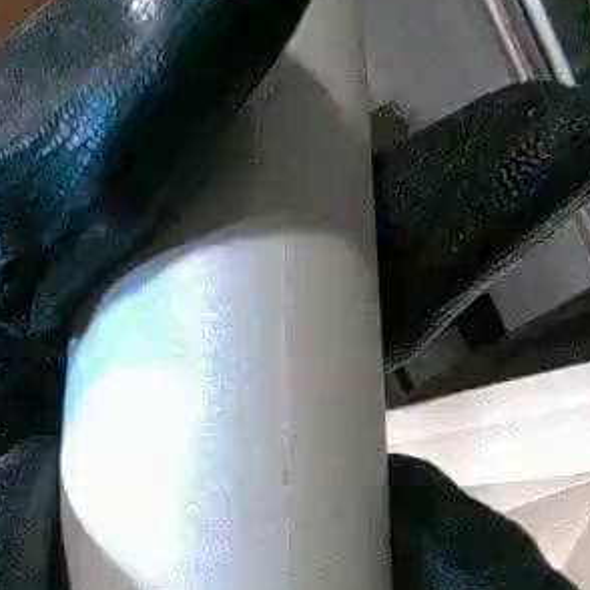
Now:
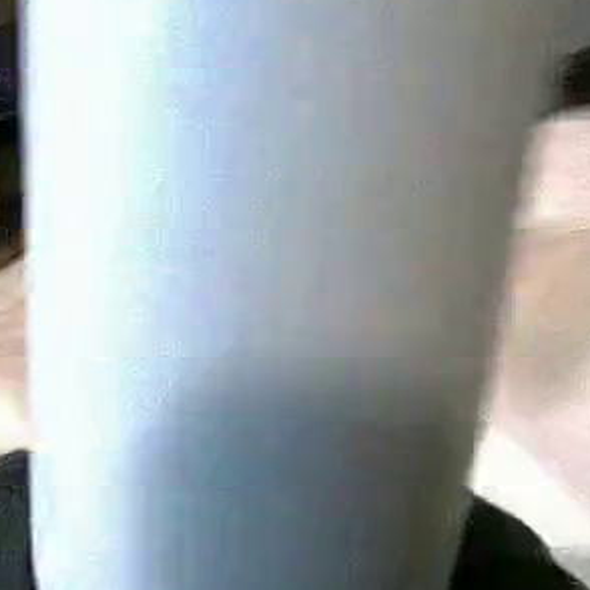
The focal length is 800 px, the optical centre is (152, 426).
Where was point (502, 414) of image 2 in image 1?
out of view
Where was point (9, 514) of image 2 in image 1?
on the gripper
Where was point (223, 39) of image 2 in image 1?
[223, 458]
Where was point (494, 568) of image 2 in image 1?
on the gripper
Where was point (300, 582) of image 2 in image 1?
out of view
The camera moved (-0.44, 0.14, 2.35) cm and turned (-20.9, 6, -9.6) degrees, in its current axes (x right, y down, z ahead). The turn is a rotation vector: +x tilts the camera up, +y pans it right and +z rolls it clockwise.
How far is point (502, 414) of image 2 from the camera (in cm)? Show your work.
Same point in image 1: out of view, so can't triangulate
Estimated depth ~ 26.4 cm
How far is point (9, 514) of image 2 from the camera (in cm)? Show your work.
Same point in image 1: it moves with the camera, so can't triangulate
Estimated depth ~ 8.5 cm
